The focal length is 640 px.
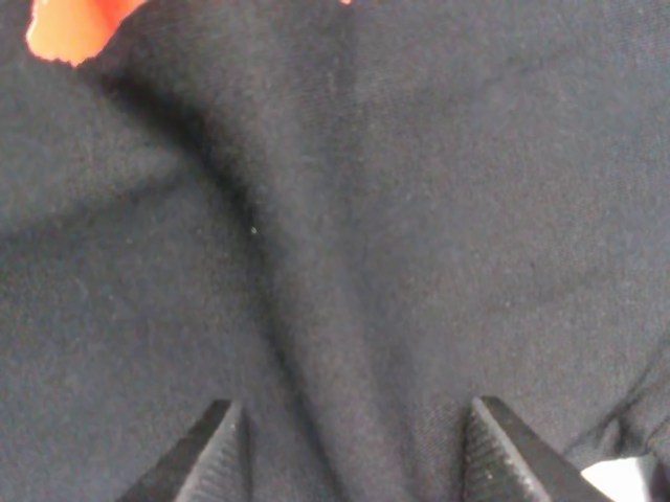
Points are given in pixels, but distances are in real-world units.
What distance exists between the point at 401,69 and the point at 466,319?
56 millimetres

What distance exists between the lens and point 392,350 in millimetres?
136

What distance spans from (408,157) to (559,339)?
0.186 feet

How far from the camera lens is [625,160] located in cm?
14.8

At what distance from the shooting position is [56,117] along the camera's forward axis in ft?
0.377

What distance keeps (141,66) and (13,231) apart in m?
0.038

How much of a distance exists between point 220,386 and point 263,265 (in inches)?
1.06

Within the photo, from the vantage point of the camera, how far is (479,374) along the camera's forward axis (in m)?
0.144

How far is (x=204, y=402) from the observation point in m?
0.130

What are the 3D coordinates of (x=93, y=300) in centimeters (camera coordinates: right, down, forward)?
(-4.8, 0.9, 12.5)

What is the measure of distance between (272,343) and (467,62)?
0.071 m

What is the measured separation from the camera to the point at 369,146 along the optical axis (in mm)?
130

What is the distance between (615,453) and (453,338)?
0.058 meters

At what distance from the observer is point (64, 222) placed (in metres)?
0.119

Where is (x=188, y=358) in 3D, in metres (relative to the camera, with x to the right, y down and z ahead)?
(-0.030, 0.021, 0.129)

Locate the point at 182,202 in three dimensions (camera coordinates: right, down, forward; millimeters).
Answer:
(-30, -10, 122)

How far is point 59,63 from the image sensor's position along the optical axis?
114mm

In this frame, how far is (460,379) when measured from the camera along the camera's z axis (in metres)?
0.142
